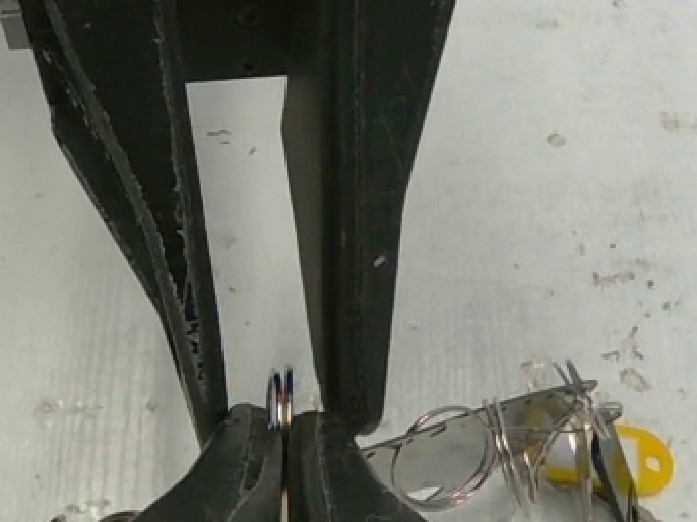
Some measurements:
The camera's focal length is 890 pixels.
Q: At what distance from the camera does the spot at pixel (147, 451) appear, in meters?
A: 0.286
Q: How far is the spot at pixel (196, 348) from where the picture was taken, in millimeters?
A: 136
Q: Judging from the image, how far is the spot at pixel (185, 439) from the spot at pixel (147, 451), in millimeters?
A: 13
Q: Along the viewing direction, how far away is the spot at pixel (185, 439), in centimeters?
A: 28.9
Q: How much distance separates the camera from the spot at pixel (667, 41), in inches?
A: 14.8
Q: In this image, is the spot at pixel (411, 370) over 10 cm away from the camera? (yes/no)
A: Yes
